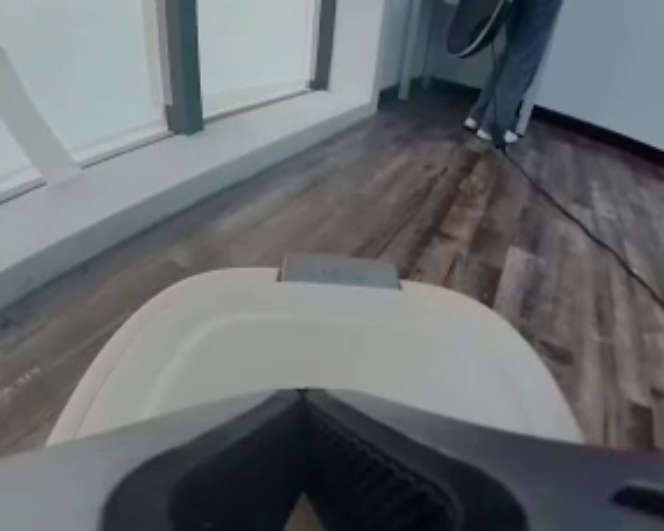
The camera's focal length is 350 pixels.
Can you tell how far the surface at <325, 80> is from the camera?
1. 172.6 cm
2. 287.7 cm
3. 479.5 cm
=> 1
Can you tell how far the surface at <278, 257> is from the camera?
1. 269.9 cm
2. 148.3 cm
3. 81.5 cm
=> 3
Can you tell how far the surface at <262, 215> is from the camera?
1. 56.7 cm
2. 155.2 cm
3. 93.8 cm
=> 3
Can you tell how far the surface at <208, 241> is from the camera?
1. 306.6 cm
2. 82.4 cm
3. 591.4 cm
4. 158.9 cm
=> 2
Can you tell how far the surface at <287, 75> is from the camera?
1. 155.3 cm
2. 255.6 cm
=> 1
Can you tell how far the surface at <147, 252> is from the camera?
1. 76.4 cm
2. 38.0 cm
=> 1
